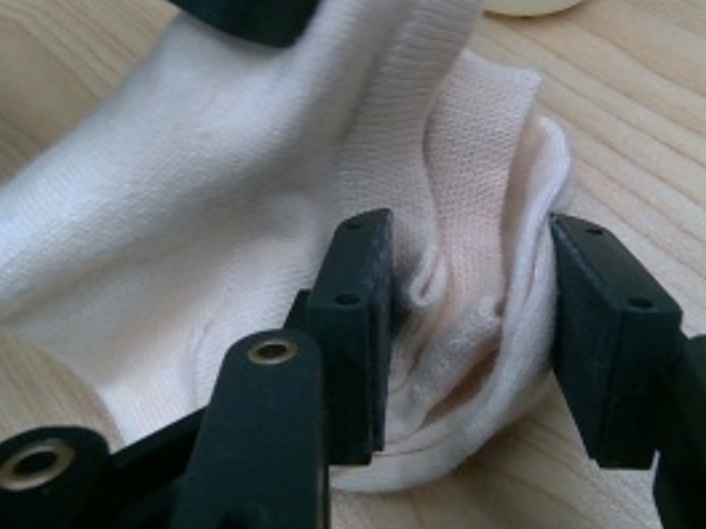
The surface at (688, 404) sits 58 mm from the camera.
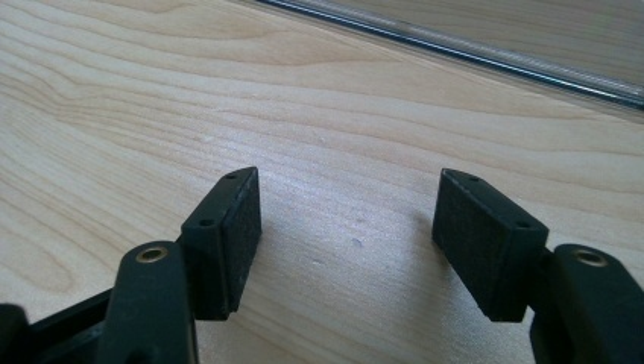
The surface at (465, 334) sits 91 mm from the camera.
